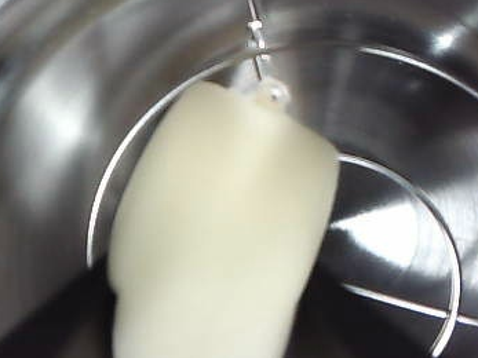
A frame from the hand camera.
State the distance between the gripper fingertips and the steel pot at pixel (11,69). Something like 5.5 centimeters.
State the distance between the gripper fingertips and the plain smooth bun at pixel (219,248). Something like 3.3 centimeters.
